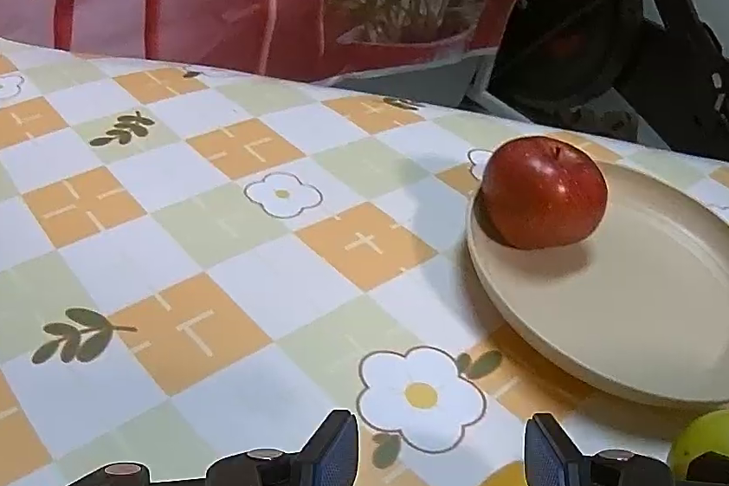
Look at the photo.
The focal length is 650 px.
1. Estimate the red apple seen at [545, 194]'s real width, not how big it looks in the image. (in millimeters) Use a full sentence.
The red apple seen at [545, 194] is roughly 68 mm across.
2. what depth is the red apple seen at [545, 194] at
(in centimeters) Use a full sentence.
The red apple seen at [545, 194] is at a depth of 32.4 cm.
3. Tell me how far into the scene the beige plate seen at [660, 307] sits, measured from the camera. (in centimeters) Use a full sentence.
The range from the camera to the beige plate seen at [660, 307] is 35.1 cm.
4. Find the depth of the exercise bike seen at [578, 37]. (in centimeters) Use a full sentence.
The exercise bike seen at [578, 37] has a depth from the camera of 130.7 cm.
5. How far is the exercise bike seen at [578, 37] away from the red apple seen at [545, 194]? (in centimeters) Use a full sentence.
The actual distance between the exercise bike seen at [578, 37] and the red apple seen at [545, 194] is close to 111.6 cm.
